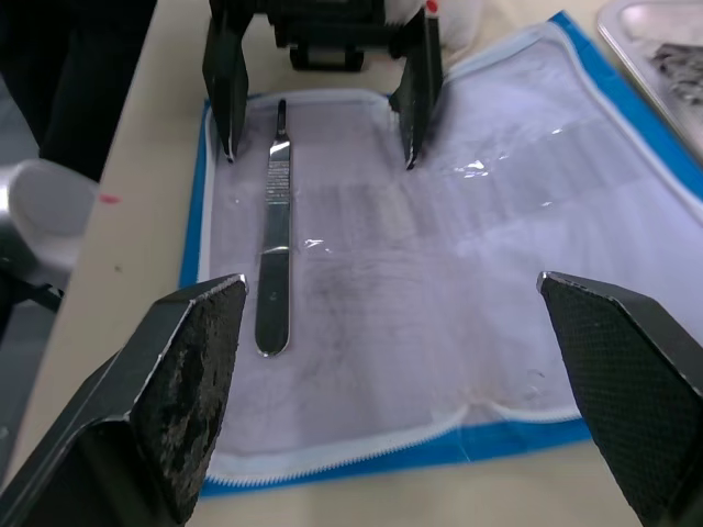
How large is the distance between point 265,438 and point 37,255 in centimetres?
27.2

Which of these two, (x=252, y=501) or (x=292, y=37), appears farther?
(x=292, y=37)

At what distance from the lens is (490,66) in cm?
21.0

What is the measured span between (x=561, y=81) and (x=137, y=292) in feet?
0.663

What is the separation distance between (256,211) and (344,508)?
0.100m

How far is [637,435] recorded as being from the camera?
67mm

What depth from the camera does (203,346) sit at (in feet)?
0.238

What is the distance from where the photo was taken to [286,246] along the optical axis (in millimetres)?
149

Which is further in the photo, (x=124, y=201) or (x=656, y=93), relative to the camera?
(x=656, y=93)

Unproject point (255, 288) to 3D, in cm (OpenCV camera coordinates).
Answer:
(-3.1, 0.9, 14.0)

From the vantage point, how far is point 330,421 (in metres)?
0.118

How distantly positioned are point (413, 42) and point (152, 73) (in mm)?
126

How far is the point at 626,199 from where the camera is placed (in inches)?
6.46

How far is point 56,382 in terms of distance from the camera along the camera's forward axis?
0.122m

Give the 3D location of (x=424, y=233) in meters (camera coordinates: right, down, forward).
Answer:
(0.027, -0.009, 0.157)

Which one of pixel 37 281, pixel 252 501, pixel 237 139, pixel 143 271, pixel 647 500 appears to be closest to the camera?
pixel 647 500

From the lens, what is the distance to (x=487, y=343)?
0.442 feet

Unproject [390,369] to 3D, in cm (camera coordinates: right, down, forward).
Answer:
(1.2, 3.3, 12.8)

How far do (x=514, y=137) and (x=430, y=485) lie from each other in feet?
0.467

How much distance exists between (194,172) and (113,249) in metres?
0.043

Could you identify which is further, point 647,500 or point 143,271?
point 143,271

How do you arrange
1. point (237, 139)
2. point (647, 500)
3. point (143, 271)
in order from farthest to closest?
point (237, 139) → point (143, 271) → point (647, 500)

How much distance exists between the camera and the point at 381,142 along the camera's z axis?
0.183m
